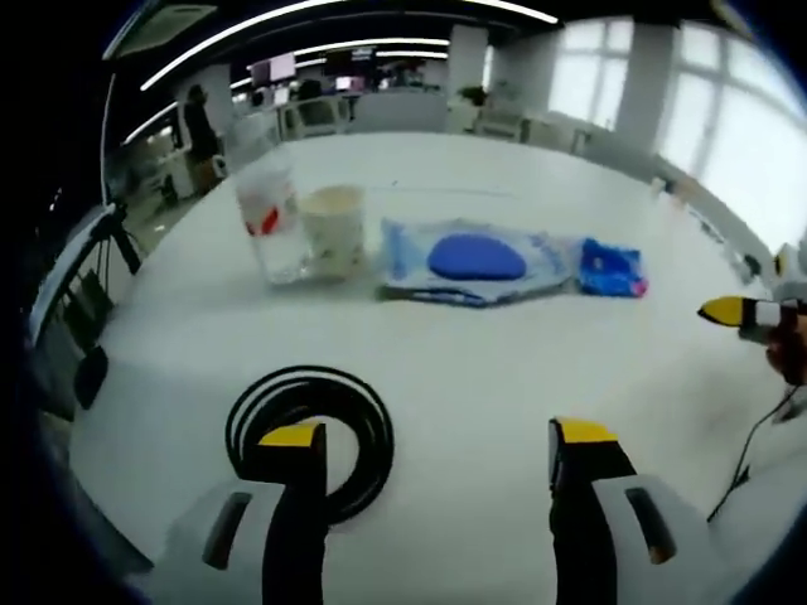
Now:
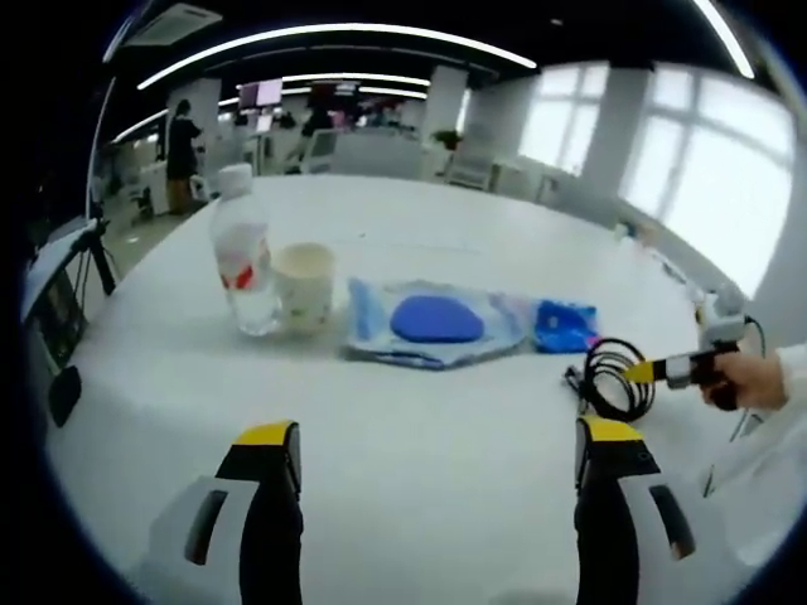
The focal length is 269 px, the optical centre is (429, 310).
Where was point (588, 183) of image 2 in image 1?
[622, 137]
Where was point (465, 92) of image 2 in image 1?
[488, 49]
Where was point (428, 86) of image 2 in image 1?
[447, 45]
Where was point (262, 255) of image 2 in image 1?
[288, 198]
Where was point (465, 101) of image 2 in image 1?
[489, 58]
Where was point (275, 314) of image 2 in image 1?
[305, 261]
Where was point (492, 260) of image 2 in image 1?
[530, 203]
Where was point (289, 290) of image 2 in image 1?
[317, 232]
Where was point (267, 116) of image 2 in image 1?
[284, 89]
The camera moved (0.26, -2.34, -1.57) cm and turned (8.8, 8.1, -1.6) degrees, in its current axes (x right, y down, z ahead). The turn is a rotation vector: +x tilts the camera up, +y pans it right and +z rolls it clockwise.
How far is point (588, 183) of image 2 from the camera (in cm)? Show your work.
Same point in image 1: (622, 137)
Lens distortion: too large to triangulate
Depth by eye ≈ 235.8 cm
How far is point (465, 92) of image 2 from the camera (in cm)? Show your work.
Same point in image 1: (488, 49)
Lens distortion: too large to triangulate
Depth by eye ≈ 413.3 cm
